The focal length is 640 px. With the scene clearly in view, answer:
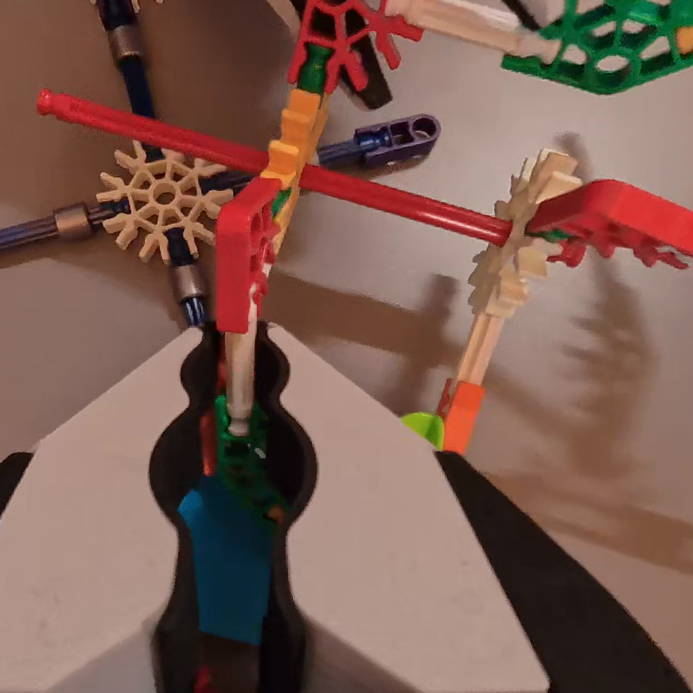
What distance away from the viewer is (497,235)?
15.2cm

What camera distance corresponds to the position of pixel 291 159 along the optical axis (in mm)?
134

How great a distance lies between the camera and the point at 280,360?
11.8 centimetres

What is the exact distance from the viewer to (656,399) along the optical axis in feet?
0.622

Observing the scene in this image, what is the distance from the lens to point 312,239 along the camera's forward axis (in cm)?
18.9

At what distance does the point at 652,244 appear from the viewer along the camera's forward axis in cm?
12.2

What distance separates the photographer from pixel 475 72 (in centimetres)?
20.8

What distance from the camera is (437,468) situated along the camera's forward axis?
0.095 meters
